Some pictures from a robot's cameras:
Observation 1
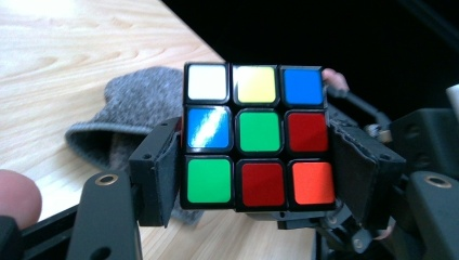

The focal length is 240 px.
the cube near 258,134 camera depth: 9 cm.
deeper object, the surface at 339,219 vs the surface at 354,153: The surface at 339,219.
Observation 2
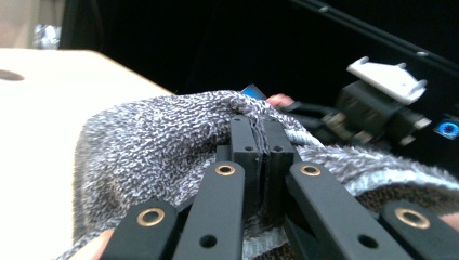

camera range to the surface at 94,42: 128 cm.
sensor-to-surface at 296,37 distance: 98 cm.
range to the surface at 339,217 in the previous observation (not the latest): 14 cm.
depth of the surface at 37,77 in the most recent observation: 37 cm.
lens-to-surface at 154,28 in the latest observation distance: 121 cm.
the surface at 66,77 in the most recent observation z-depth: 41 cm.
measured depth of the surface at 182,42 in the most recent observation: 118 cm.
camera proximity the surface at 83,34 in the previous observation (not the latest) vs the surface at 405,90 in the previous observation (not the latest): The surface at 83,34 in the previous observation (not the latest).
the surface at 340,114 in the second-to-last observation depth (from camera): 16 cm.
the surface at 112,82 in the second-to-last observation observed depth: 20 cm.
